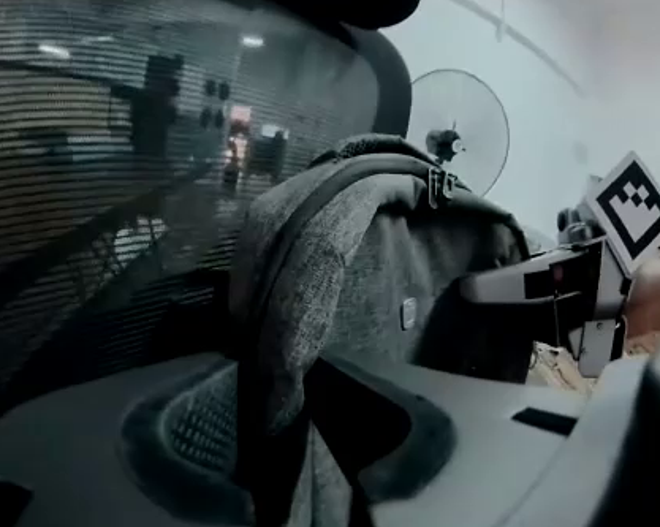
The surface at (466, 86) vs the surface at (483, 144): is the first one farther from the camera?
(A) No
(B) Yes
(A)
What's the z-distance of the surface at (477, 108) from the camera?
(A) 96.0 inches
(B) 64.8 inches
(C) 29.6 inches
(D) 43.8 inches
(D)
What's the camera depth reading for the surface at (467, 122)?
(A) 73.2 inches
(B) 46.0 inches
(B)
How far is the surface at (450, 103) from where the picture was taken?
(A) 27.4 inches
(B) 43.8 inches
(B)
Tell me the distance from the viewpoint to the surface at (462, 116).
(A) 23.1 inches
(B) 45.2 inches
(B)
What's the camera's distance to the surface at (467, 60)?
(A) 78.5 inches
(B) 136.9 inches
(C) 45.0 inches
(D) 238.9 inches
(C)
